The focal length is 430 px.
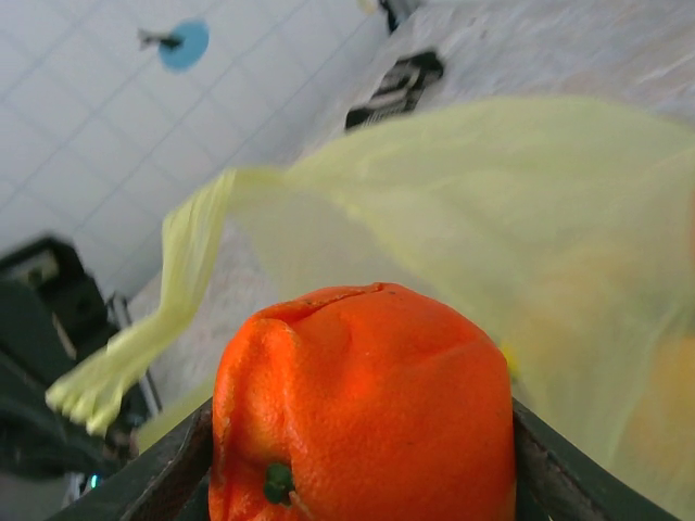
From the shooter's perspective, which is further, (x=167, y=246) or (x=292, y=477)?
(x=167, y=246)

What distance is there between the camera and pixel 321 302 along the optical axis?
94 mm

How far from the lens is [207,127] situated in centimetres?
67.8

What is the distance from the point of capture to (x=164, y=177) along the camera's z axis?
2.194 feet

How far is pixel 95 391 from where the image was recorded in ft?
0.483

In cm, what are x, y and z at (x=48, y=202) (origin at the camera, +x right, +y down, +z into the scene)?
(-42.8, -8.3, 59.3)

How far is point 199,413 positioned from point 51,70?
2.109 feet

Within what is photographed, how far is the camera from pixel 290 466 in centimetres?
6.8

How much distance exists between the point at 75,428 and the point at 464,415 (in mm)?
138

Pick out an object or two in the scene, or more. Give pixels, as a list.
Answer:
- bag [490,239]

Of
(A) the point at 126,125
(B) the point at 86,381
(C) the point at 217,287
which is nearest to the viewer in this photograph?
(B) the point at 86,381

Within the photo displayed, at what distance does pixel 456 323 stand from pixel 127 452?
0.128 metres

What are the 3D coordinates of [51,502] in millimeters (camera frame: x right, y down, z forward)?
(-350, 281, 490)

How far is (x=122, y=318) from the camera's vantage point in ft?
2.074

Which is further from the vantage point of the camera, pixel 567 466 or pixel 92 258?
pixel 92 258

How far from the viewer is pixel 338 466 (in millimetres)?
65

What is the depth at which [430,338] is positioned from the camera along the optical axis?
8.6 centimetres

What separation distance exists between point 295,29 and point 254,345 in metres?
0.737
